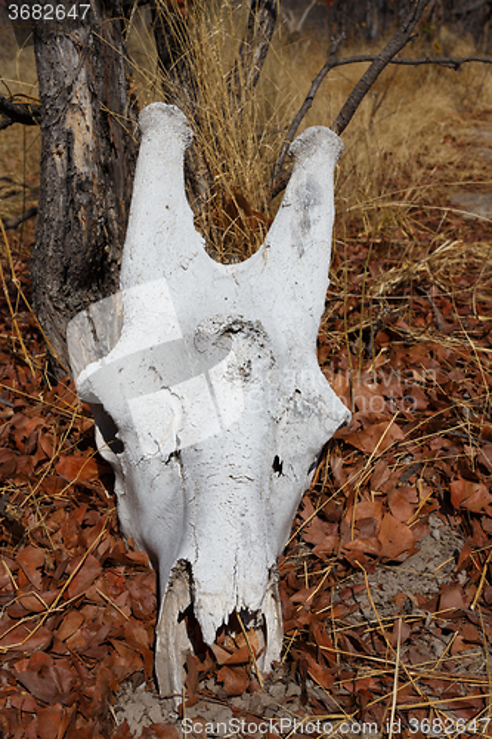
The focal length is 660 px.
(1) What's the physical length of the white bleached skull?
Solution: 63.2 centimetres.
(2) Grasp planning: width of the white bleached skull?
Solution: 29.5 centimetres.
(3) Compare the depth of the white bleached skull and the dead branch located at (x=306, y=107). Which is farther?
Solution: The dead branch.
